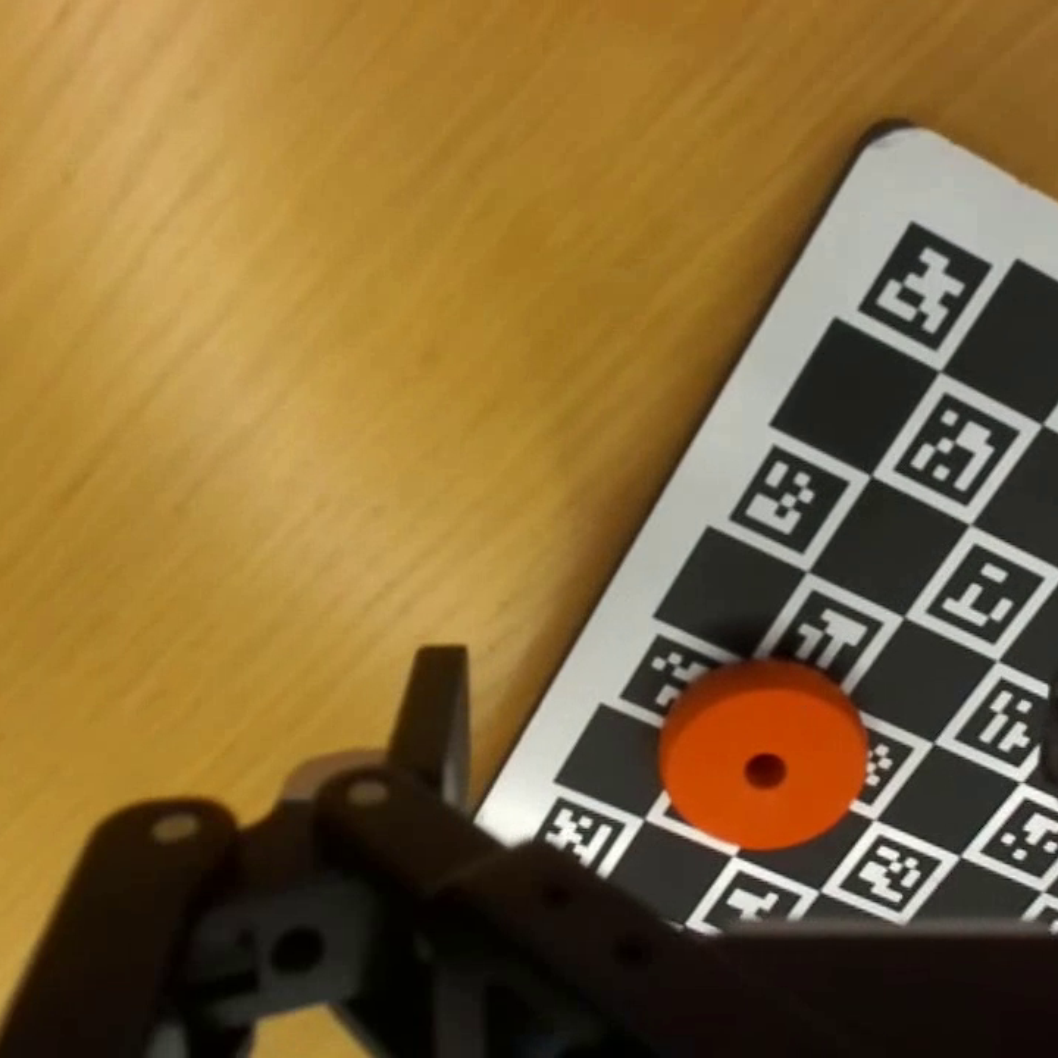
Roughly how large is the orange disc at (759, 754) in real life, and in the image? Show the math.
Real size ≈ 3.7 cm
Edges: (659, 754), (867, 754)
Size in the image = 867 − 659 = 208 px
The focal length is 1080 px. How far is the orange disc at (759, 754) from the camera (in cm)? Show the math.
Distance = focal length × real size ÷ size in the image = 1080 × 3.7 ÷ 208 = 19.2 cm
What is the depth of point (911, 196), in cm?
16.0
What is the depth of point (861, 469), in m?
0.18
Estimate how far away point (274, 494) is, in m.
0.20
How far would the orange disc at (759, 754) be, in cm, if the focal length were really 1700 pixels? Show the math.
Distance = focal length × real size ÷ size in the image = 1700 × 3.7 ÷ 208 = 30.2 cm
